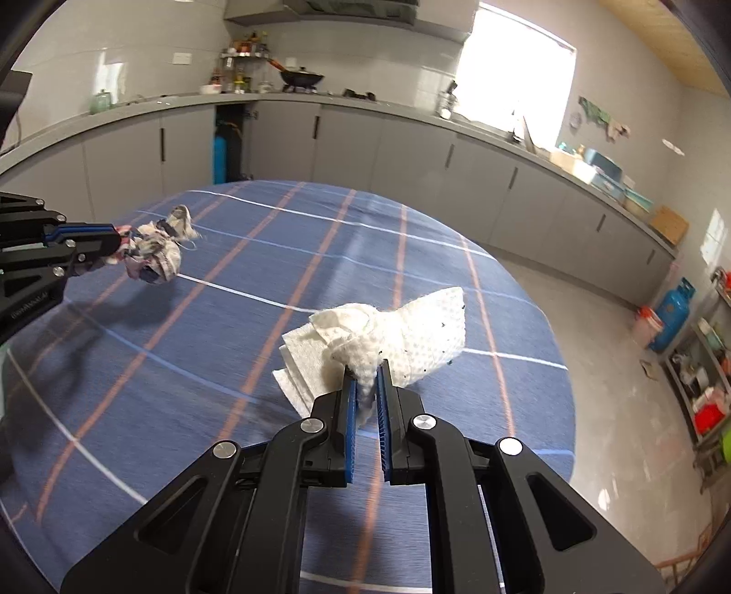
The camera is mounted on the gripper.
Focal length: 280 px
Operator: What depth would a depth sensor at the camera report for the round worktop at pixel [457, 279]?
Robot: 12.1 inches
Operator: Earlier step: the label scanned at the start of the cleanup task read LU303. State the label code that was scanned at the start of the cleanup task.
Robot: LU303
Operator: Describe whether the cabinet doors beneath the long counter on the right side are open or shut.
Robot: The cabinet doors there are shut.
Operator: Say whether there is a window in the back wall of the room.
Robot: Yes, there is a bright window in the back wall.
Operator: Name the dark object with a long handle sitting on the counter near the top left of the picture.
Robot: It is a wok.
